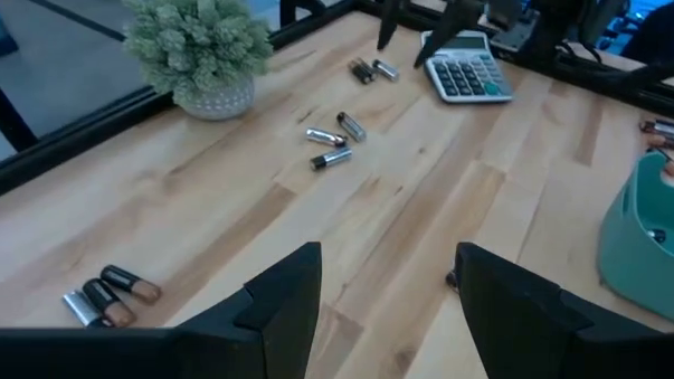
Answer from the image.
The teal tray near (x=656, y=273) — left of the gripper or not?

no

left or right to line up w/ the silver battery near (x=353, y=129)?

left

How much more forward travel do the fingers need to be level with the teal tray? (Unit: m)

0.158 meters

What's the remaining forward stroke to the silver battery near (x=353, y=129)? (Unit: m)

0.364 meters

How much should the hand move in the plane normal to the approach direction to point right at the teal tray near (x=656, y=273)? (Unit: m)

right by 0.234 meters, down by 0.099 meters

